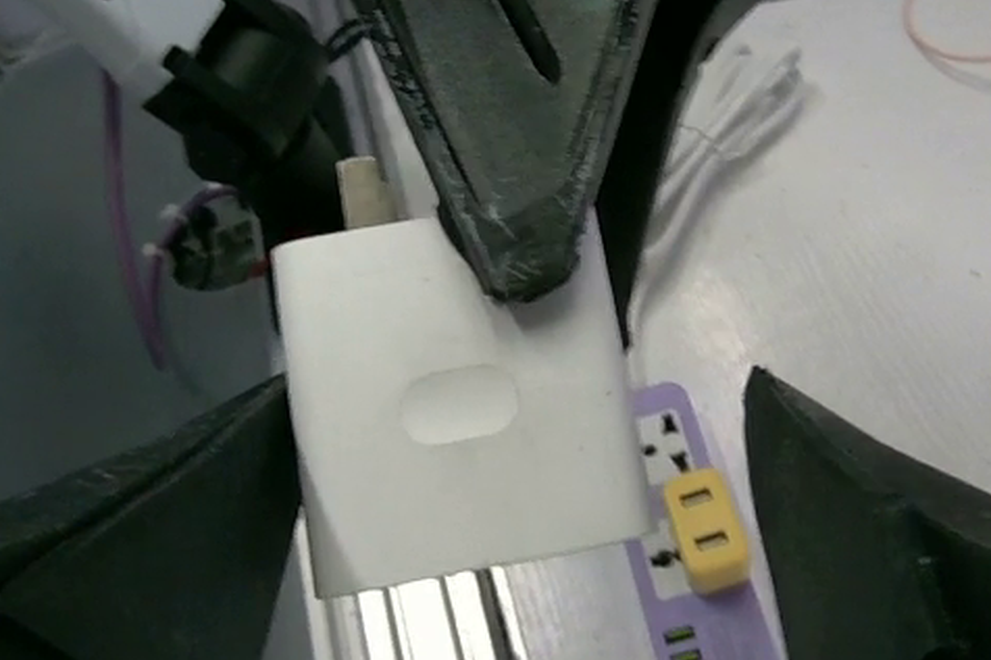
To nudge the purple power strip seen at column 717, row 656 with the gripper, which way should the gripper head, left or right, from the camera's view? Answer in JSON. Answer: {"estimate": "right"}
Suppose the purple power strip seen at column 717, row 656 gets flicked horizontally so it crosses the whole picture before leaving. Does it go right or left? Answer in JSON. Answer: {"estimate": "left"}
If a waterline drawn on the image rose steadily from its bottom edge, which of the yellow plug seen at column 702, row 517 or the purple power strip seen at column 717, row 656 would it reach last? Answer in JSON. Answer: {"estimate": "the yellow plug"}
